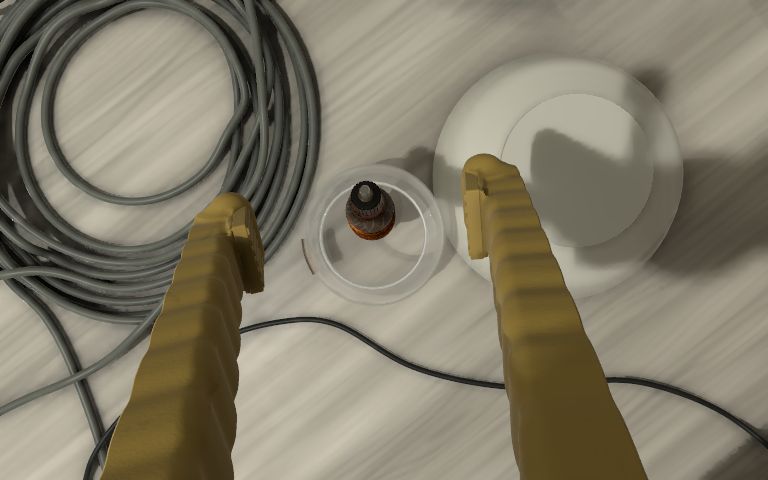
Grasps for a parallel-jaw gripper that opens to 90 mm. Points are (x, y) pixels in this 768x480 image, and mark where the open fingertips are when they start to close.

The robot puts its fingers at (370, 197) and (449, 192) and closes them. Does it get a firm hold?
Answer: No

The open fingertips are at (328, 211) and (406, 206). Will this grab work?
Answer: Yes

